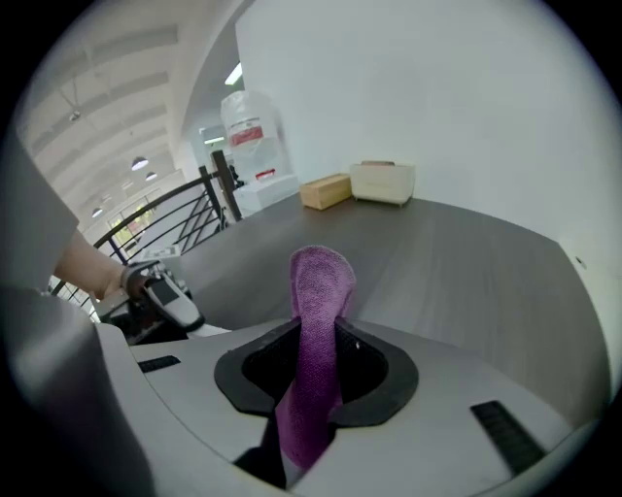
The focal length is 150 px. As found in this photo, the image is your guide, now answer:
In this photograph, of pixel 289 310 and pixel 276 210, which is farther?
pixel 276 210

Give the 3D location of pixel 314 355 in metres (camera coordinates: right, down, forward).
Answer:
(-0.001, 0.075, 0.087)

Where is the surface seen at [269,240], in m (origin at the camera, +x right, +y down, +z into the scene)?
(-0.129, -0.018, 0.399)

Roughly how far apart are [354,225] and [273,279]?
0.813 ft

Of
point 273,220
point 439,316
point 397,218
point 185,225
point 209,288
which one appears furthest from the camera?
point 185,225

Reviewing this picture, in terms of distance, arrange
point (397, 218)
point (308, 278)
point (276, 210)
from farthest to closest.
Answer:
1. point (276, 210)
2. point (397, 218)
3. point (308, 278)

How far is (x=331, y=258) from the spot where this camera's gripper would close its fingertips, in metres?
0.050

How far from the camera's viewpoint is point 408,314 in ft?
0.566

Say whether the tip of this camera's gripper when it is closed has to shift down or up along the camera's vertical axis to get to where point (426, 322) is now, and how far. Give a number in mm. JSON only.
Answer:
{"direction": "down", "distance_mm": 49}

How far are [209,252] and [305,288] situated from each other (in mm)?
445

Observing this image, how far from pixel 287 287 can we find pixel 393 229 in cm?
28.5

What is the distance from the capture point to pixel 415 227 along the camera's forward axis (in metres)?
0.333

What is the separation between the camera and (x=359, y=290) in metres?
0.223

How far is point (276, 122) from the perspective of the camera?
658 mm

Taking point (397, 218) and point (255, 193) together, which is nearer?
point (397, 218)

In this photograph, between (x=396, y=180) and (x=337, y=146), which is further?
(x=337, y=146)

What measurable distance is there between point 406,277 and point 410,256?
0.058 metres

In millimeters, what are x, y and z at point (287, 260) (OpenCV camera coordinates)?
(-62, 30, 314)

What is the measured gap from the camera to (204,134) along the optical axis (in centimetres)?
262.2

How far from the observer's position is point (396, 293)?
0.204 meters

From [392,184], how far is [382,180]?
0.033m

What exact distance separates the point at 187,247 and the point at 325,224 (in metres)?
2.705

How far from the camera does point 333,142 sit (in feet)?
1.846

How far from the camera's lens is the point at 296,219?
0.477m

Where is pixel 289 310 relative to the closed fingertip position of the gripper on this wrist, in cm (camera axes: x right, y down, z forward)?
(-3.4, 4.5, 10.8)

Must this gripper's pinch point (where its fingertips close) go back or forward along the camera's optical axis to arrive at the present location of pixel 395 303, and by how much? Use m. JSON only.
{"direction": "forward", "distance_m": 0.085}

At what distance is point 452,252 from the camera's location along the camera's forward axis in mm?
240
